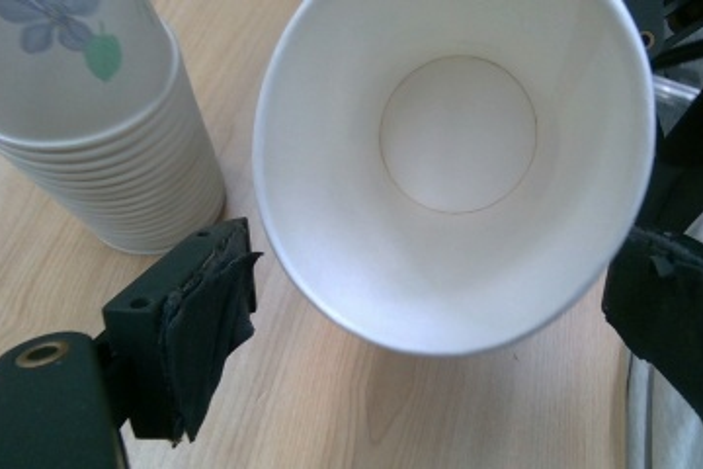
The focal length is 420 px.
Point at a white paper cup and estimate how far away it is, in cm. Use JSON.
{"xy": [454, 122], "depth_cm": 12.3}
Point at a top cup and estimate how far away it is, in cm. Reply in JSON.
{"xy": [75, 57], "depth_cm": 11.6}
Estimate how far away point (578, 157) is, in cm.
9.5
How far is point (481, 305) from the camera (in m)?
0.093
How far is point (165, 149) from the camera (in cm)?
16.3
